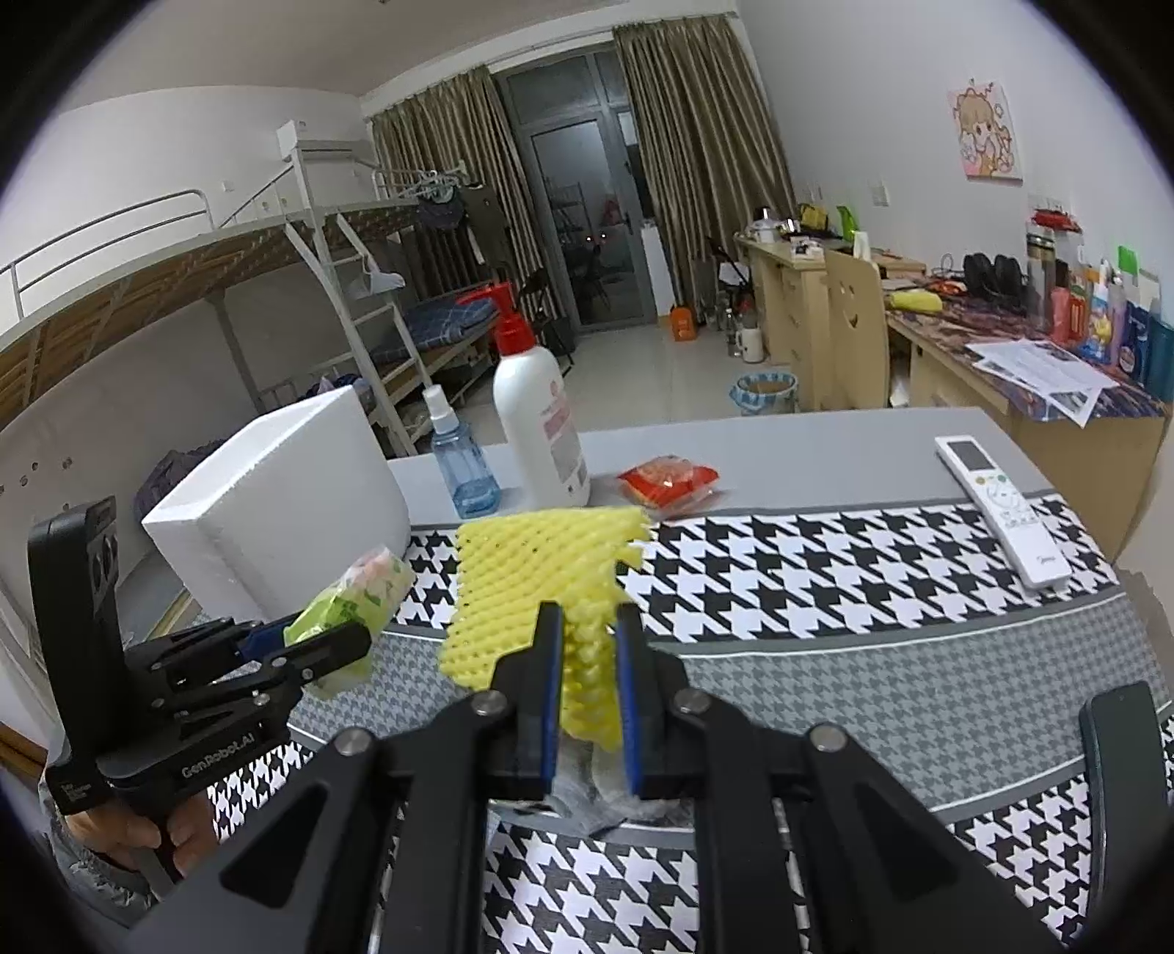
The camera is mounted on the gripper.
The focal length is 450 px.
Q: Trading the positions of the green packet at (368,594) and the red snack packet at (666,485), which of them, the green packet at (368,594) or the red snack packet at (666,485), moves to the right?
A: the green packet
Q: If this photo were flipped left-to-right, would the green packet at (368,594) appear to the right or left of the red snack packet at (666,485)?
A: right
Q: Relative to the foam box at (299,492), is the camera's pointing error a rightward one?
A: yes
